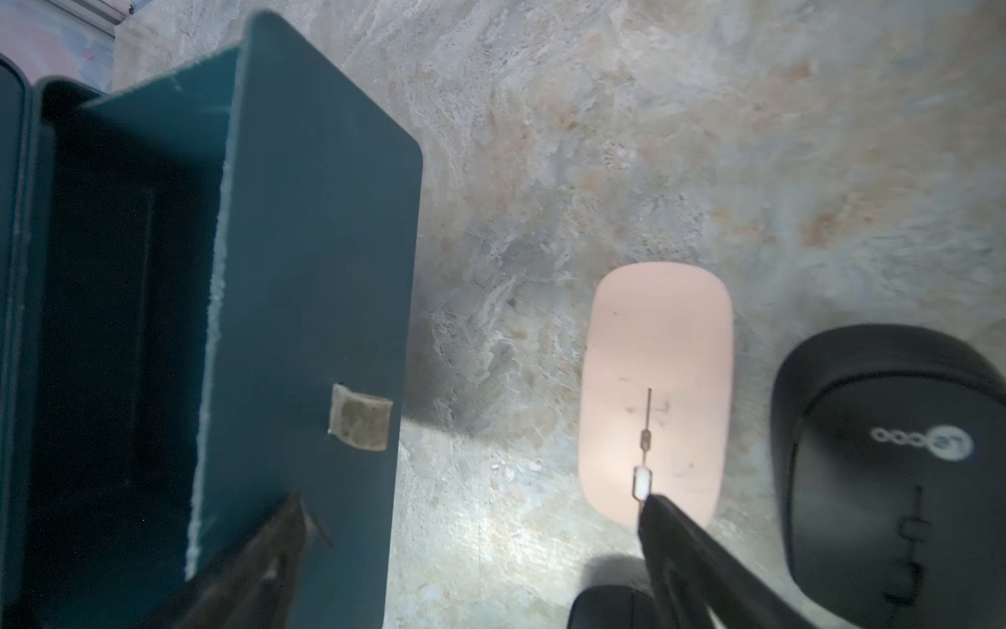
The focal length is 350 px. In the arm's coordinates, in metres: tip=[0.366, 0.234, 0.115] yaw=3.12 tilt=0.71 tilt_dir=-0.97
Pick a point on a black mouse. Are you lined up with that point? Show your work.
Black mouse: pixel (888, 400)
Spot straight below the gripper: (568, 437)
Error right in the image: about 0.108 m
Error up in the image: about 0.028 m
Image right, in the arm's axes = (cos(yaw), sin(yaw)) = (cos(3.12), sin(3.12)) = (-1.000, 0.022)
Image up, in the arm's axes = (-sin(yaw), cos(yaw)) = (-0.022, -1.000)
Move = error right * image right + error up * image up = 0.108 * (-1.000, 0.022) + 0.028 * (-0.022, -1.000) = (-0.109, -0.026) m
Target = tip + move = (0.366, 0.234) + (-0.109, -0.026) = (0.257, 0.208) m
Length of the move = sqrt((-0.109)^2 + (-0.026)^2) = 0.112 m
Lined up (within 0.02 m)? 0.112 >= 0.02, so no
